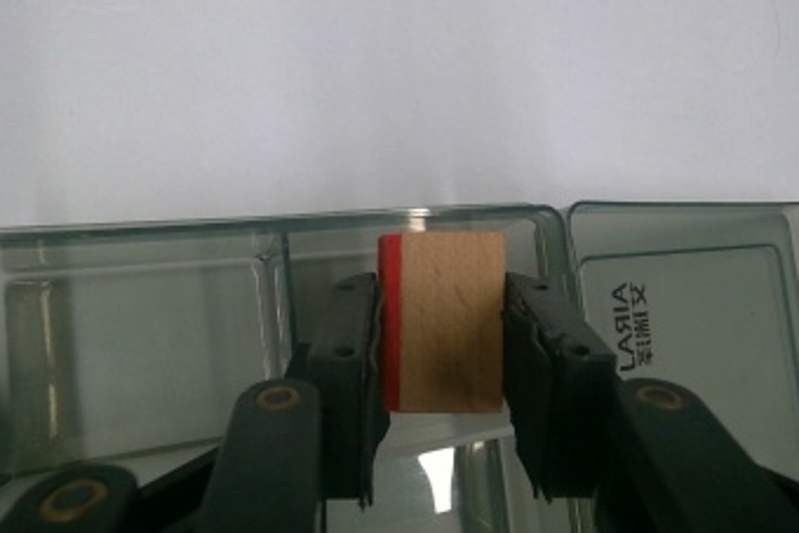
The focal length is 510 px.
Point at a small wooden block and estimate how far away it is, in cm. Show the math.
Pixel: (440, 266)
Opposite edges: (441, 233), (441, 412)
Size in the image = 412 - 233 = 179 px
Real size ~ 2.9 cm
Depth = focal length * real size / size in the image = 510 * 2.9 / 179 = 8.3 cm
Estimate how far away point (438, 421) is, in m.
0.148
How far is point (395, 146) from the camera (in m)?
0.154
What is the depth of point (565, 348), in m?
0.070
